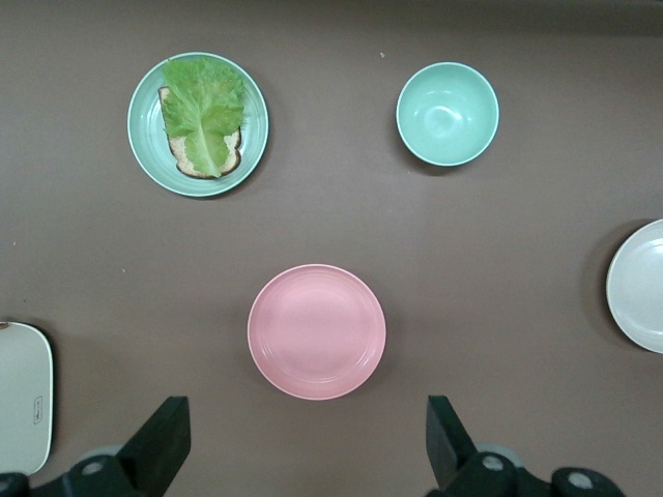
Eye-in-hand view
Q: How far away from the viewer does the point at <579, 199> sit?
A. 112 centimeters
B. 422 centimeters
C. 58 centimeters
D. 217 centimeters
A: C
Q: Estimate how far from the lens the point at <123, 309> is.
A. 92 centimeters
B. 26 centimeters
C. 60 centimeters
D. 39 centimeters
A: C
Q: Where along the depth axis is the point at <629, 404>, counting from the camera?
A. 100 centimeters
B. 35 centimeters
C. 169 centimeters
D. 59 centimeters
A: D
Q: What depth would a depth sensor at the camera report for the point at <560, 105>?
A. 22 centimeters
B. 35 centimeters
C. 57 centimeters
D. 14 centimeters
A: C
Q: what depth is the point at <289, 136> at
A. 32 centimeters
B. 191 centimeters
C. 58 centimeters
D. 105 centimeters
A: C
Q: What distance separates the point at <560, 105> from the point at <452, 330>?
A. 19 centimeters
B. 131 centimeters
C. 69 centimeters
D. 36 centimeters
A: D
Q: 80 centimeters: is the point at <563, 33> farther than that from the camera?
A. Yes
B. No
A: B
Q: Estimate the distance from the camera to the point at <452, 330>.
A. 59 centimeters
B. 41 centimeters
C. 19 centimeters
D. 28 centimeters
A: A
